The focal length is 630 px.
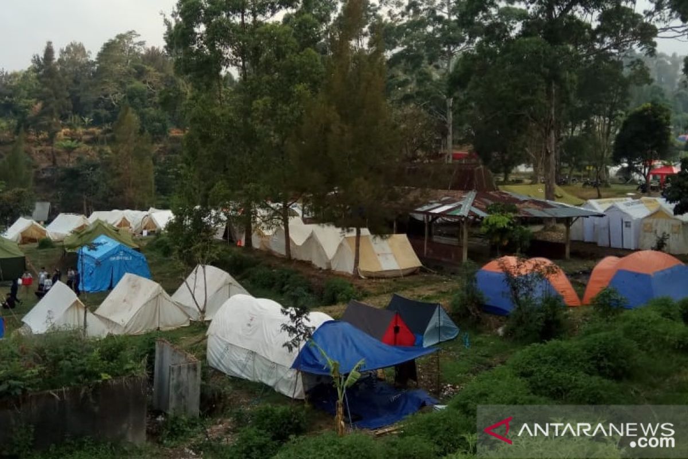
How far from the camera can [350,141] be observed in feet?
60.2

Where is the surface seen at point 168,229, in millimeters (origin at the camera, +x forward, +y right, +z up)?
(20828, -5821, -10)

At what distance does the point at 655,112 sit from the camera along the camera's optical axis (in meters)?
33.5

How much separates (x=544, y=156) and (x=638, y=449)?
27512 millimetres

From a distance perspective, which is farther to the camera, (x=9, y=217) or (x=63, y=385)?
(x=9, y=217)

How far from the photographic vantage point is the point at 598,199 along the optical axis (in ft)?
88.3

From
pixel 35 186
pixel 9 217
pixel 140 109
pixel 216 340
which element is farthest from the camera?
pixel 140 109

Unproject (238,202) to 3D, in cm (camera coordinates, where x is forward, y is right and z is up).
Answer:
(2256, -379, 96)

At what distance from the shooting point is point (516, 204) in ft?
71.3

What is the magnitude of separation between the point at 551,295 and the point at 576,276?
19.7 ft

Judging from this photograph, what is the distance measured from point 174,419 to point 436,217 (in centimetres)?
1520

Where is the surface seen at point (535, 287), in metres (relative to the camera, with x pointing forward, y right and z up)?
(14.00, 4.28, -1.30)

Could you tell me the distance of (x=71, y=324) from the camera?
1556 centimetres

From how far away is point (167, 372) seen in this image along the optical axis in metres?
10.1

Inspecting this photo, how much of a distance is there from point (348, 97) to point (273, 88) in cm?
426

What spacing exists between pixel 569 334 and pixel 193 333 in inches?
367

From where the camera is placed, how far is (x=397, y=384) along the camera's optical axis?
10906mm

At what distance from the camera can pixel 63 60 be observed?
251ft

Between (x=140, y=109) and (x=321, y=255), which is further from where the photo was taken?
(x=140, y=109)

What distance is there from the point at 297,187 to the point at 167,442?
11.4 meters

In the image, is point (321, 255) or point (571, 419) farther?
point (321, 255)

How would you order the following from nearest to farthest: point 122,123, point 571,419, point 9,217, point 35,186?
point 571,419
point 9,217
point 122,123
point 35,186

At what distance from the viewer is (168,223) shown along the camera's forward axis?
21.1m
